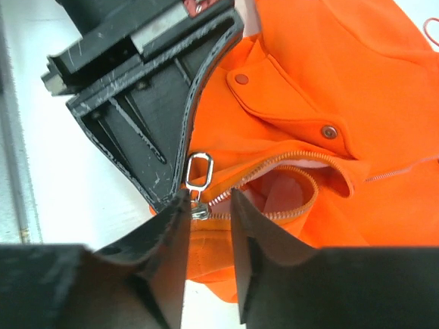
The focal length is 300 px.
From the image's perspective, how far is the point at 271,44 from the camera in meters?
0.347

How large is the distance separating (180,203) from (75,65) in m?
0.084

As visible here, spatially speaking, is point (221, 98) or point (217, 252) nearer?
point (217, 252)

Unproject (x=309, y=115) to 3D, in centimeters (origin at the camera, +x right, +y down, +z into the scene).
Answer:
(8.1, -4.4, 26.7)

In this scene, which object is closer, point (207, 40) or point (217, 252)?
point (207, 40)

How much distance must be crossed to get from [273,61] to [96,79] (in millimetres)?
237

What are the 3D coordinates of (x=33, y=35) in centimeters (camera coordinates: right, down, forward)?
(-21.7, -14.9, 33.2)

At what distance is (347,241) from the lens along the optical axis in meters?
0.301

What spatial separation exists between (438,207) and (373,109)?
0.464 ft

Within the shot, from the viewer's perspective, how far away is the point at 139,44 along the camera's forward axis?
0.451 feet

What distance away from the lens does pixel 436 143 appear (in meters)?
0.365

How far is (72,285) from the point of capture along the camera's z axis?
0.032 meters

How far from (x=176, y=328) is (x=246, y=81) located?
276 millimetres

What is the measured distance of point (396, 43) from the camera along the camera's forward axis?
42.4cm

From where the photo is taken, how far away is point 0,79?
31.2 cm

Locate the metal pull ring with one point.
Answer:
(199, 169)

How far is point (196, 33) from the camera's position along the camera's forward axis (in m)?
0.140

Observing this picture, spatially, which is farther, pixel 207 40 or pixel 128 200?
pixel 128 200

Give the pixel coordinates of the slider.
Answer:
[197,213]
